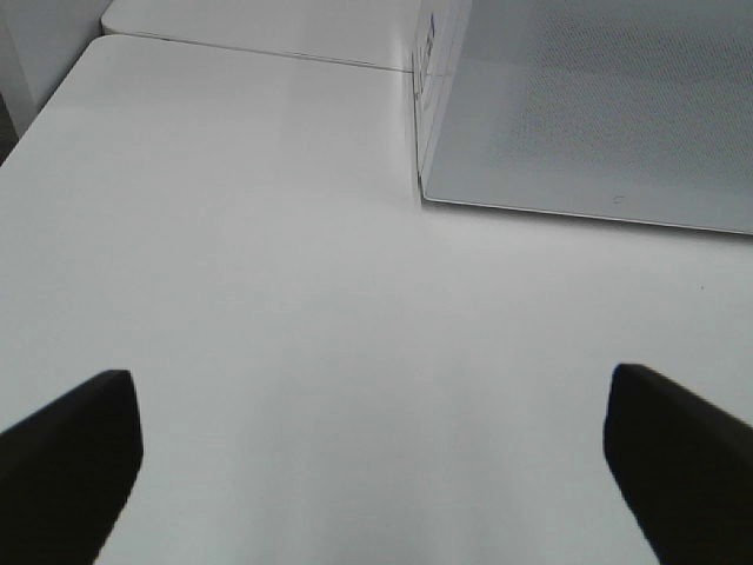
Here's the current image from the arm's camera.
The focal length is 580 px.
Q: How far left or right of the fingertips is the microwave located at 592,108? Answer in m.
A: 0.173 right
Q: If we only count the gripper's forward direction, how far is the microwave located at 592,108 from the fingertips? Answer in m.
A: 0.357
